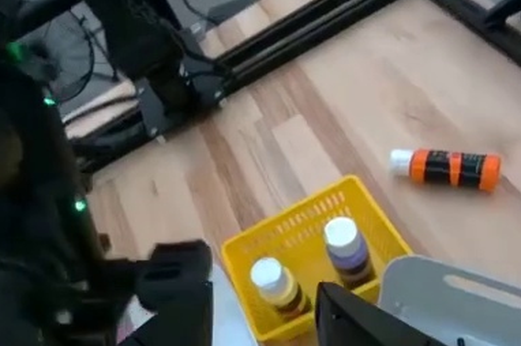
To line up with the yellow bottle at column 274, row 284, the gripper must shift right.
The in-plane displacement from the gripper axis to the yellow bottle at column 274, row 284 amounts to 1 inch right and 5 inches down.
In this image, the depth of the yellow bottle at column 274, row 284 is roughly 14 inches.
